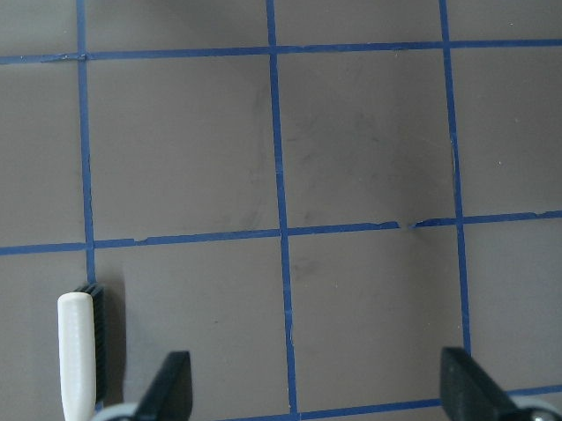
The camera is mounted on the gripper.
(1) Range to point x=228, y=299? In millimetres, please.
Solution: 524 mm
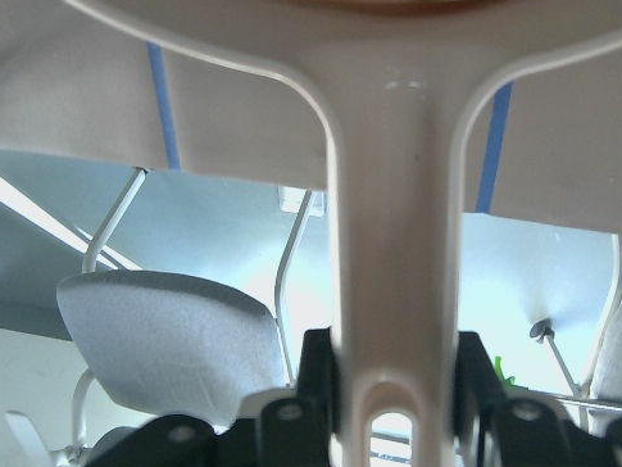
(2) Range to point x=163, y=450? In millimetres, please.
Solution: 99 mm
